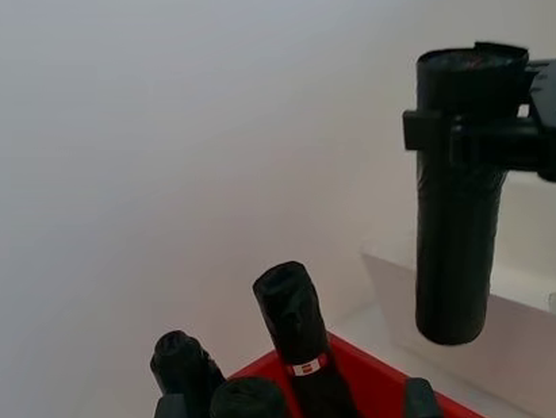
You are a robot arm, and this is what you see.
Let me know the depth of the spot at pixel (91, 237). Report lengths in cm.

48.3 cm.

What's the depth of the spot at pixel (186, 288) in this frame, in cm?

53.5 cm.

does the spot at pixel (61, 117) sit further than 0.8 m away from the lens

No.

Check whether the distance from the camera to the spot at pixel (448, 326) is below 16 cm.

No.

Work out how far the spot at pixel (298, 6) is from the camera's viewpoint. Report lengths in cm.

54.9 cm.

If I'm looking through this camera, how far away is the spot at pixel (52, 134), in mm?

455 mm.

